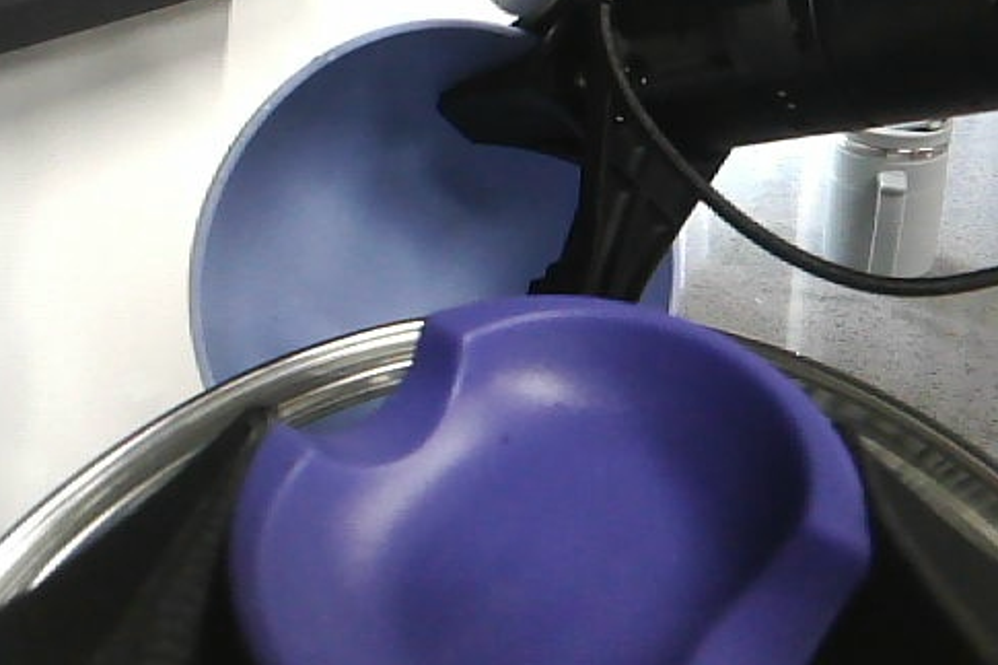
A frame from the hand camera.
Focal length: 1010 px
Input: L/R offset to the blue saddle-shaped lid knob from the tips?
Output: Right: 0.5 centimetres.
